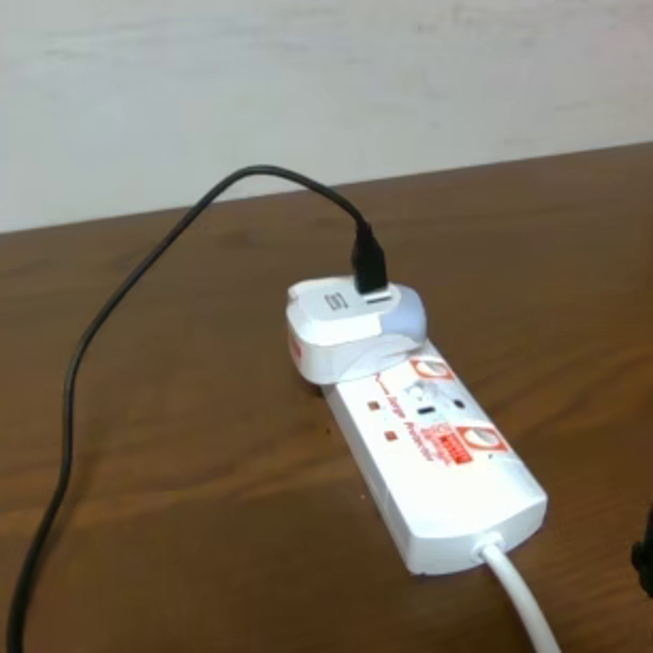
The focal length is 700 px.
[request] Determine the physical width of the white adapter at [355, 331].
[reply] About 67 mm
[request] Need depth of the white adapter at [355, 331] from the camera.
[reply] About 341 mm
